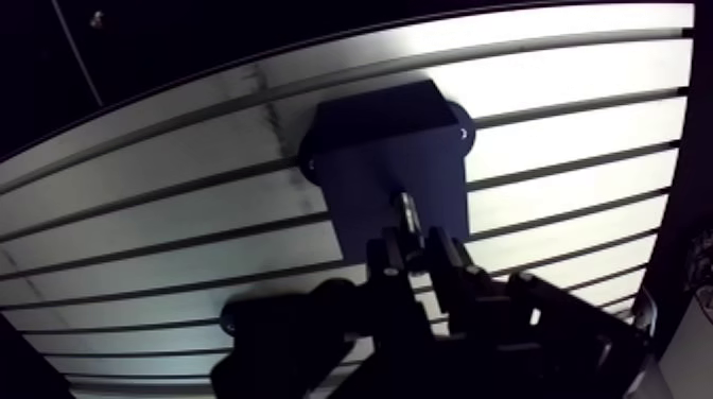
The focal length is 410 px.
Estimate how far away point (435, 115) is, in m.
0.199
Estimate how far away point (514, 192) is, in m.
0.293
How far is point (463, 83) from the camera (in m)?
0.244
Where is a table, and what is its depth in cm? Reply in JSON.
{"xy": [573, 75], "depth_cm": 23.6}
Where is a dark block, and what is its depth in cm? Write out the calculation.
Location: (366, 159)
Opposite edges: (317, 186), (466, 156)
Span in the image = √((466 - 317)² + (186 - 156)²) = 152 px
True span ≈ 7.6 cm
Distance from the camera = focal length · true span / span in the image = 410 · 7.6 / 152 = 20.5 cm
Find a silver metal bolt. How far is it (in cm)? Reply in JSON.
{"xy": [406, 210], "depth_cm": 19.1}
